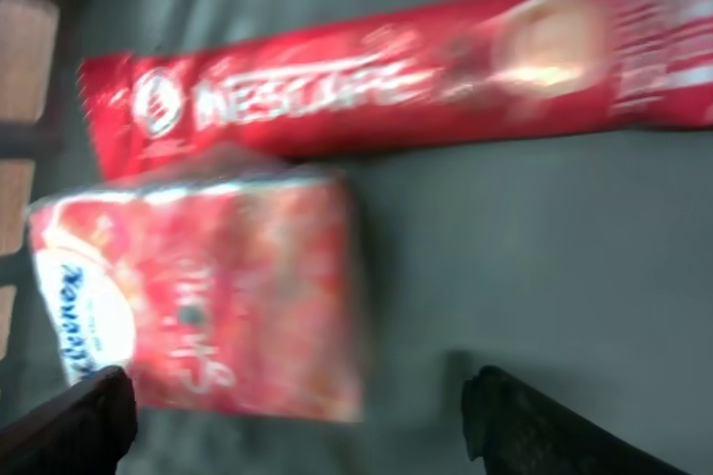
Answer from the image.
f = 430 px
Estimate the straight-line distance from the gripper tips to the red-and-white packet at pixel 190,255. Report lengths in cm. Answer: 3.8 cm
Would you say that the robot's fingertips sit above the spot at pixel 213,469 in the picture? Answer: yes
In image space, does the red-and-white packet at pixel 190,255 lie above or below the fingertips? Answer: above
